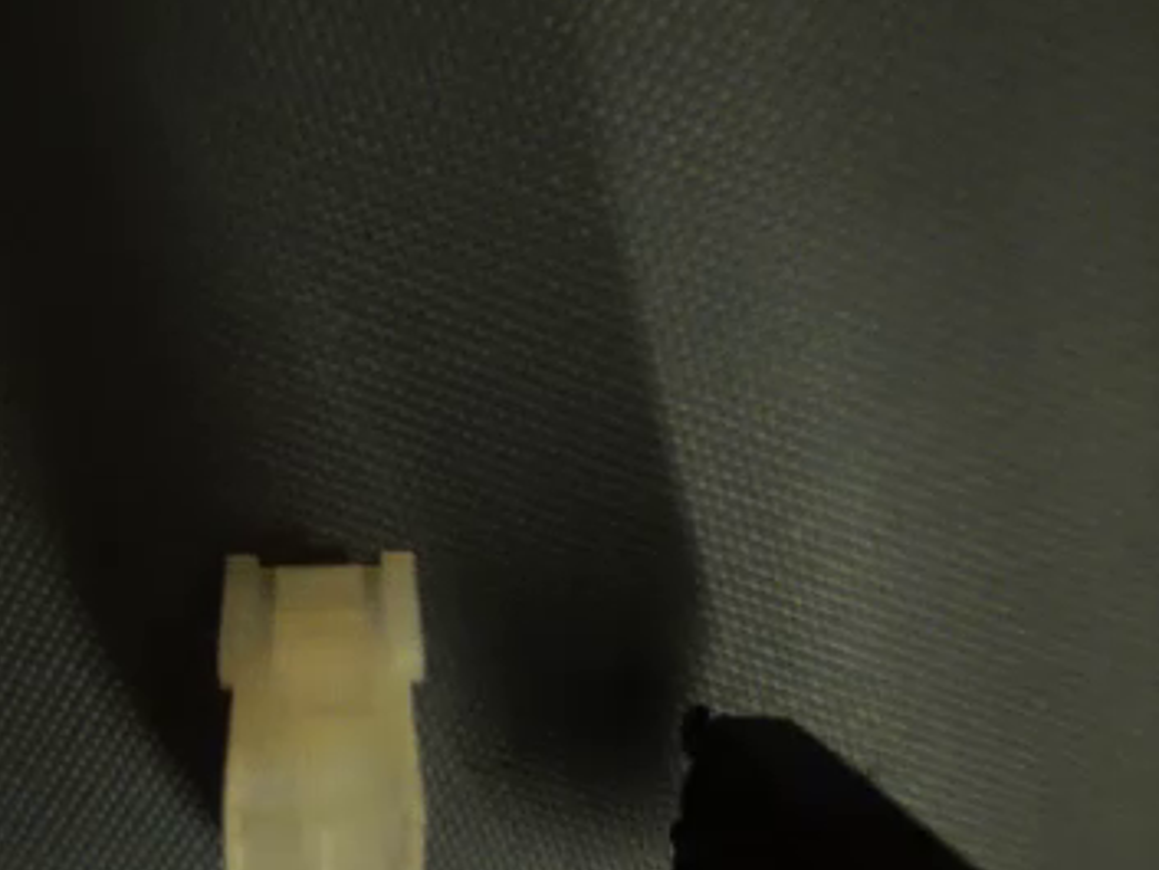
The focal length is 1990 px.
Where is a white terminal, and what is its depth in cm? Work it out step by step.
Position in the image: (320, 848)
Opposite edges: (224, 842), (425, 842)
Apparent span = 425 − 224 = 201 px
Actual span ≈ 1.2 cm
Distance from the camera = focal length × actual span / apparent span = 1990 × 1.2 / 201 = 11.9 cm
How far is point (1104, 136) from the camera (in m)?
0.122
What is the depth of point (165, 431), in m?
0.127
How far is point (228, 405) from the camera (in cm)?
12.7
